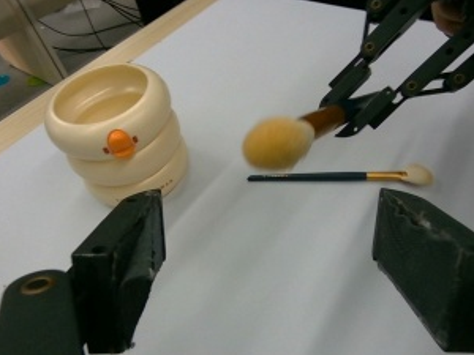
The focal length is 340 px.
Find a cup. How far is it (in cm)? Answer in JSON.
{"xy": [117, 133], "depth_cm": 24.9}
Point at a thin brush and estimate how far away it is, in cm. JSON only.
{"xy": [335, 177], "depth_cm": 31.5}
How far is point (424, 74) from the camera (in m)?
0.183
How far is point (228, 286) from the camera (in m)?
0.265
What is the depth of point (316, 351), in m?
0.229
